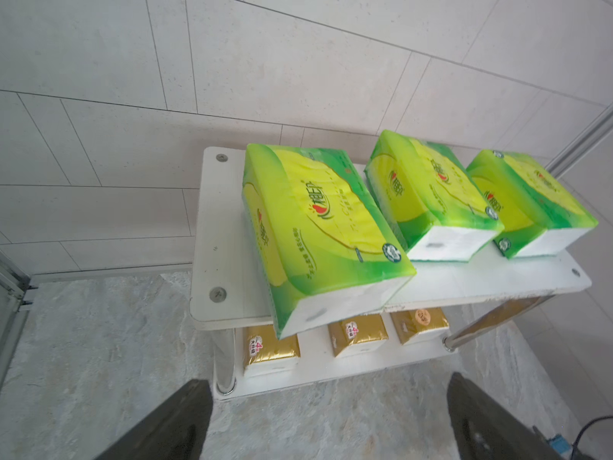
Does the stowed gold pack at x=358, y=334 appear on the right-hand side relative to the gripper? (Y/N) Y
Relative to where the hand is now, is the green pack at x=544, y=217 left or right? right
L/R offset to the gold wrapper at x=414, y=321 from the tips? 15.5 centimeters right
Teleop check — nudging the hand 60 centimeters forward, would it still be short of the stowed gold pack at x=358, y=334? (Y/N) N
